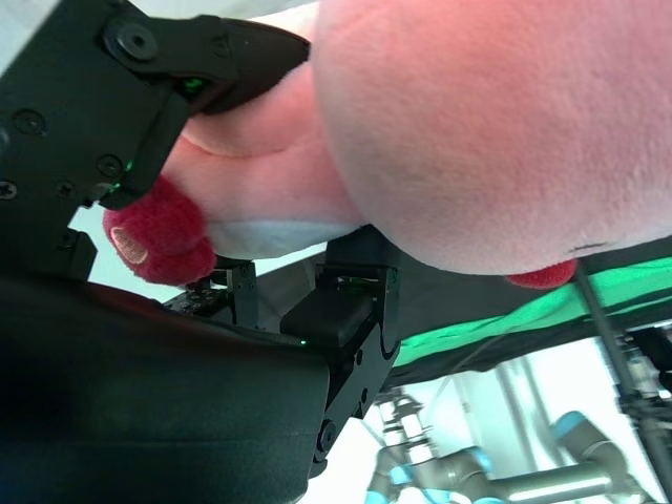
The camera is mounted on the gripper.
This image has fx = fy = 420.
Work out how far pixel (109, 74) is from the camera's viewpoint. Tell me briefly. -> Its depth is about 64 mm.
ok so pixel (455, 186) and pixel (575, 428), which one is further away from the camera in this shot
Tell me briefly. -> My answer is pixel (575, 428).
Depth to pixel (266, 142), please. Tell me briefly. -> I'd say 89 mm.
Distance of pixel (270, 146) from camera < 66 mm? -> No.
